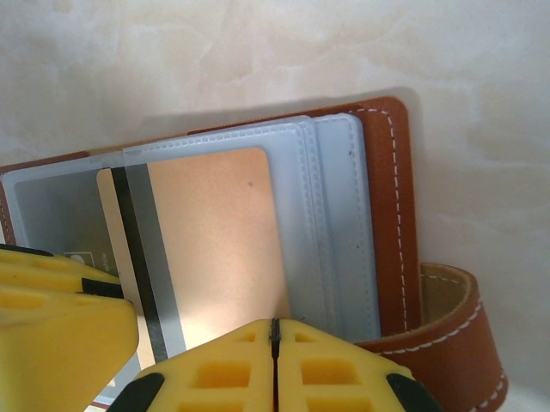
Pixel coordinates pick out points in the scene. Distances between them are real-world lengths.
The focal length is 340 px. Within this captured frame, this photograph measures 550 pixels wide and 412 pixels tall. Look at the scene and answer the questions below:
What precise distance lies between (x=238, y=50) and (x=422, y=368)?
8.8 centimetres

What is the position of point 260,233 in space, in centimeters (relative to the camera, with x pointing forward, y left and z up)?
(8.8, 0.4, -0.6)

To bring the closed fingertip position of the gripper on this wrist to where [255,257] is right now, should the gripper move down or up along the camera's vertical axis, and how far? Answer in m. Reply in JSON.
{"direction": "up", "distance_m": 0.023}

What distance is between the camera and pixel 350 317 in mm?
85

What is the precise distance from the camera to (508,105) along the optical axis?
0.070 meters

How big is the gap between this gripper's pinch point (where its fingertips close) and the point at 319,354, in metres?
0.025

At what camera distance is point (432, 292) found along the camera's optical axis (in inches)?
3.13

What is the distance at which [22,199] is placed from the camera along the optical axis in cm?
12.5

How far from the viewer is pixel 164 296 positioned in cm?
10.3

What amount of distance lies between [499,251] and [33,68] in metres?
0.160

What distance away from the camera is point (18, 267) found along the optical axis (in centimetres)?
10.0

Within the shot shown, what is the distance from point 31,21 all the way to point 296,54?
10.2 cm

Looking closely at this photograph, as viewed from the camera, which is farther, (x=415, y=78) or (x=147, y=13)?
(x=147, y=13)

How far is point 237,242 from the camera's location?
0.091 m

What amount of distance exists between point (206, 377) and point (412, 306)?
0.162 feet

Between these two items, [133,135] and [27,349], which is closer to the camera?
[27,349]

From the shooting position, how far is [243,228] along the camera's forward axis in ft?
0.293

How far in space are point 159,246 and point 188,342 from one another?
3.1 cm

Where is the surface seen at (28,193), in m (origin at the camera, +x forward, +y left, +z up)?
(0.123, 0.090, 0.006)

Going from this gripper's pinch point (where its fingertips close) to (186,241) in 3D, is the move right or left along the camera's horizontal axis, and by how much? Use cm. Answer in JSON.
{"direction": "left", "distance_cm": 2.6}

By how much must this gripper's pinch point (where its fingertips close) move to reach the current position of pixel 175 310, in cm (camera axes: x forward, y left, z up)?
(0.9, 3.1, 0.5)

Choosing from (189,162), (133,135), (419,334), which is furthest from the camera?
(133,135)

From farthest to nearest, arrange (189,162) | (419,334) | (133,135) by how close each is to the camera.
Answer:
(133,135) → (189,162) → (419,334)

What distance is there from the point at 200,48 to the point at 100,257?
0.250 feet

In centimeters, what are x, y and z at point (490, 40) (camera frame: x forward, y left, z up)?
(6.9, -4.5, 3.5)

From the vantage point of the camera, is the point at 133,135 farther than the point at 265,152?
Yes

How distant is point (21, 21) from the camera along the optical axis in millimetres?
121
